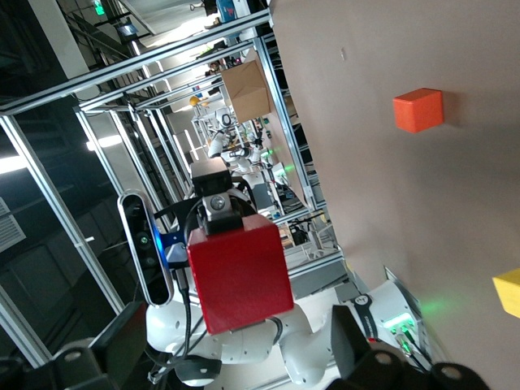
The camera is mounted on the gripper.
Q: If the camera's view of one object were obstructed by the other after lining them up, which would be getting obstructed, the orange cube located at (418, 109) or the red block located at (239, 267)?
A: the orange cube
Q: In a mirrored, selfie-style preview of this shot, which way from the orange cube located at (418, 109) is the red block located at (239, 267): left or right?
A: right
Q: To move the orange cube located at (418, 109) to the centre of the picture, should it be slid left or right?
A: left
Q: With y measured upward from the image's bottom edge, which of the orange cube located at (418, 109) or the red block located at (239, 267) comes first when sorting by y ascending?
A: the red block
